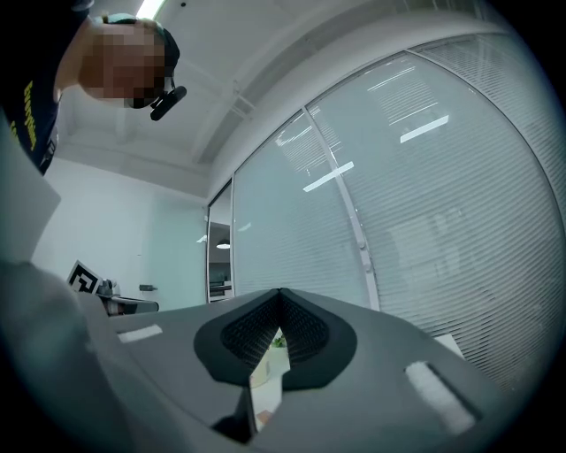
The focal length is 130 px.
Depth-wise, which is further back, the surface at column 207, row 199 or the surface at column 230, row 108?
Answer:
The farther one is the surface at column 207, row 199.
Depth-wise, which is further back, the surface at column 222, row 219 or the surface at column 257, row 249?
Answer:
The farther one is the surface at column 222, row 219.
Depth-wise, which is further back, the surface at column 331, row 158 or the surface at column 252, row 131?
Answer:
The farther one is the surface at column 252, row 131.
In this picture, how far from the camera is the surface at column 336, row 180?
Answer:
It's 0.65 meters away.
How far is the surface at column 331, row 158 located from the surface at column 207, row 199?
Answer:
I'd say 2.11 meters.
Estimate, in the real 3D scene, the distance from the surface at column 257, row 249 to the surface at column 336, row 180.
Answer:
Somewhere around 0.71 meters.
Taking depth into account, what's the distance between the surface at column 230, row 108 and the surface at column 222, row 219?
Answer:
Somewhere around 1.82 meters.
